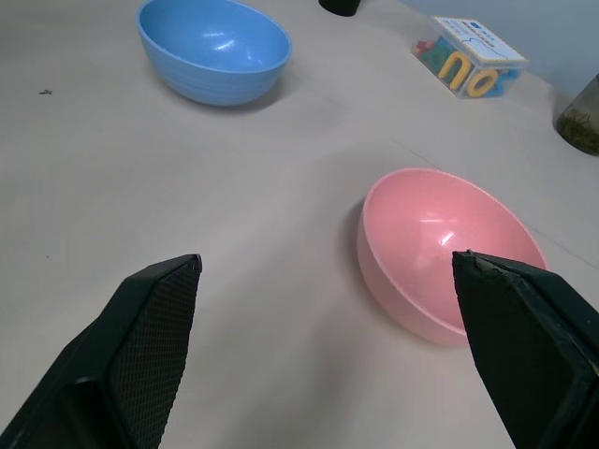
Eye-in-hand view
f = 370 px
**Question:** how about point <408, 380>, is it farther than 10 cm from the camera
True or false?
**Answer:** true

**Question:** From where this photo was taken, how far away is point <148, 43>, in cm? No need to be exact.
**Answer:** Roughly 29 cm from the viewpoint.

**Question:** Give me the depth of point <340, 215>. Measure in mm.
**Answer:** I'd estimate 299 mm.

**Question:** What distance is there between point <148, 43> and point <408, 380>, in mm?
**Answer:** About 309 mm.

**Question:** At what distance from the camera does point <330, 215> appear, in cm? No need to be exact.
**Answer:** 30 cm, roughly.

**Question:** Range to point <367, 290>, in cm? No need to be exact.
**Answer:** It's about 26 cm away.

